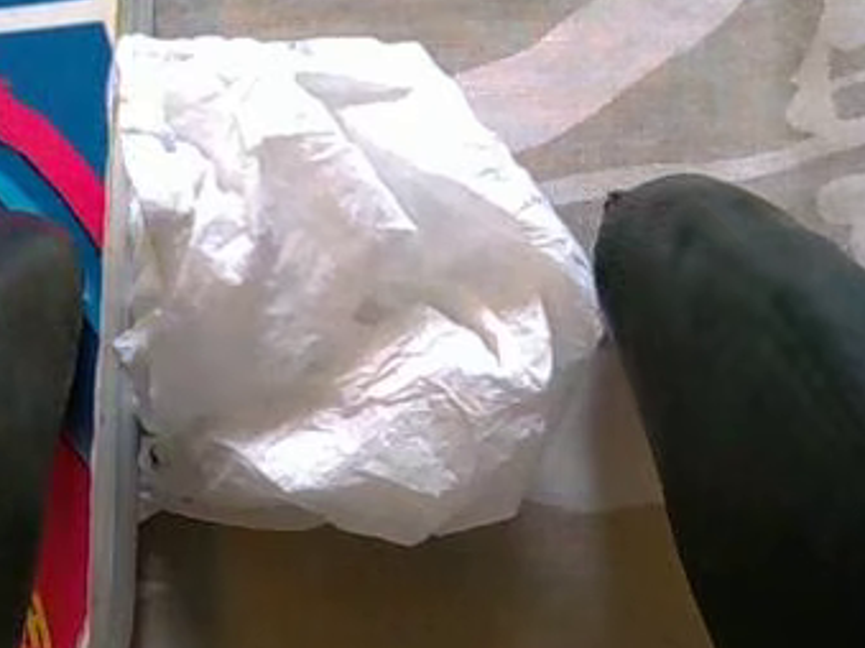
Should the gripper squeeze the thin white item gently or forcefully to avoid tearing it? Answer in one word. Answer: Gently
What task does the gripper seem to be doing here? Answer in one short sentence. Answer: It seems to be picking up or putting down a crumpled white plastic bag.
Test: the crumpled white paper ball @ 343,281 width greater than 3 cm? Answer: Yes.
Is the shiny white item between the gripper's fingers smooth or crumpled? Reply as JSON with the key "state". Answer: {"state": "crumpled"}
